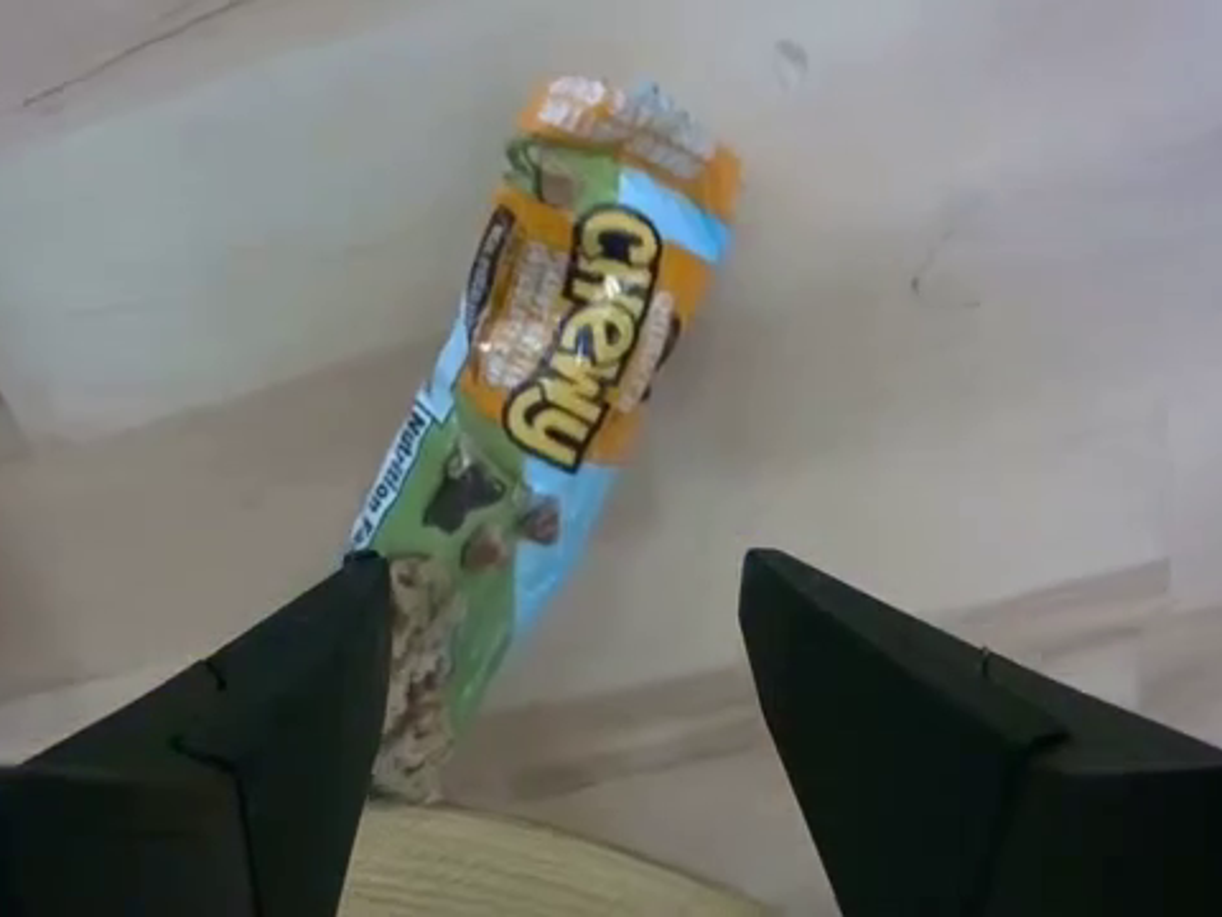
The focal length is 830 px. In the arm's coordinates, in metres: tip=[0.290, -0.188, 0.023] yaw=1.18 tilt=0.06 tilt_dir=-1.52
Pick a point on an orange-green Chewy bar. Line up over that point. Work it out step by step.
Orange-green Chewy bar: at (551, 408)
Where the gripper would land: (583, 565)
Offset right in the image ≈ -0.005 m
Offset up in the image ≈ 0.022 m
Image right, in the arm's axes = (cos(yaw), sin(yaw)) = (cos(1.18), sin(1.18)) = (0.381, 0.925)
Image up, in the arm's axes = (-sin(yaw), cos(yaw)) = (-0.925, 0.381)
Move = offset right · image right + offset up · image up = -0.005 · (0.381, 0.925) + 0.022 · (-0.925, 0.381) = (-0.022, 0.004) m
Target = tip + move = (0.290, -0.188) + (-0.022, 0.004) = (0.268, -0.184) m
Length of the move = √((-0.022)² + 0.004²) = 0.022 m
Lined up already (within 0.02 m)? 0.022 ≥ 0.02, so no
